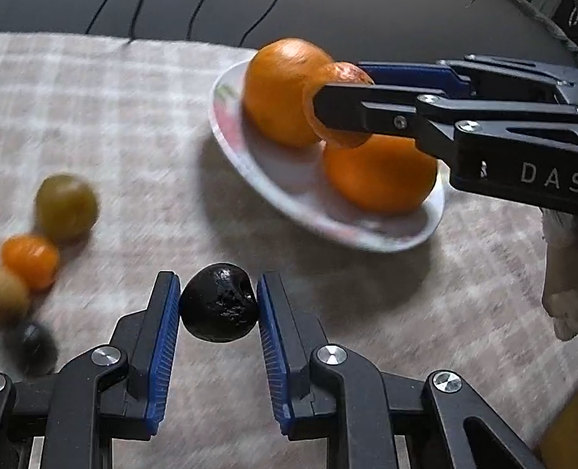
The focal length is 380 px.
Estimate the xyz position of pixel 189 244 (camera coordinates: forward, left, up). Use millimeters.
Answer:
(197, 52, -6)

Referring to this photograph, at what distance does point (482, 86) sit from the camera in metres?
0.159

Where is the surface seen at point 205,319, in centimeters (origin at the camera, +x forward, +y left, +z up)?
(10.8, 2.4, -2.5)

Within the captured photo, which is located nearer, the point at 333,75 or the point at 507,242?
the point at 333,75

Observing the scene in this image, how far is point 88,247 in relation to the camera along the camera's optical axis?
170 millimetres

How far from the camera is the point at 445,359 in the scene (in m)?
0.219

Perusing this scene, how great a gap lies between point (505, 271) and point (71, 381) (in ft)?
1.079

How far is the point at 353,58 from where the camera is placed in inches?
21.79

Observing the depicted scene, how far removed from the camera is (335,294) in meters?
0.215

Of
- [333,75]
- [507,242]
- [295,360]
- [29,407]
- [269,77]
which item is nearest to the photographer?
[29,407]

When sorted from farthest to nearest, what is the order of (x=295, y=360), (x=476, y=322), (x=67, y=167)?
(x=476, y=322)
(x=67, y=167)
(x=295, y=360)

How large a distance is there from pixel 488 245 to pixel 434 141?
0.782 feet

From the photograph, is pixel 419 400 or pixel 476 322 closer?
pixel 419 400

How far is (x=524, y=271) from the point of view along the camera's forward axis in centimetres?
31.0

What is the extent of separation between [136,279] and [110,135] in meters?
0.100

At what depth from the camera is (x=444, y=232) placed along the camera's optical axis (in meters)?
0.295

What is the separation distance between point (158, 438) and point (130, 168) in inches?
5.88

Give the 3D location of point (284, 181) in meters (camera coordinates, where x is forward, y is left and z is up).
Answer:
(0.242, 0.003, 0.033)

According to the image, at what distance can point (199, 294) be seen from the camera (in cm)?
11.0

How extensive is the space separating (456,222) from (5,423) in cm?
32.8

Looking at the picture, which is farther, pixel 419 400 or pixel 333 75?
pixel 333 75

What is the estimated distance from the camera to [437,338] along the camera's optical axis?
0.742 feet

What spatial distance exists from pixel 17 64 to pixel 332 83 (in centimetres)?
23.4
